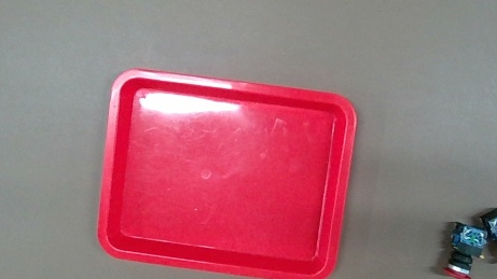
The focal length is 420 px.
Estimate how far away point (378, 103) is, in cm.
59.0
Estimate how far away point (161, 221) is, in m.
0.604
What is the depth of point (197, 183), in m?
0.600
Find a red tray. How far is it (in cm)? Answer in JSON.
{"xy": [225, 179], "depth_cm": 59.9}
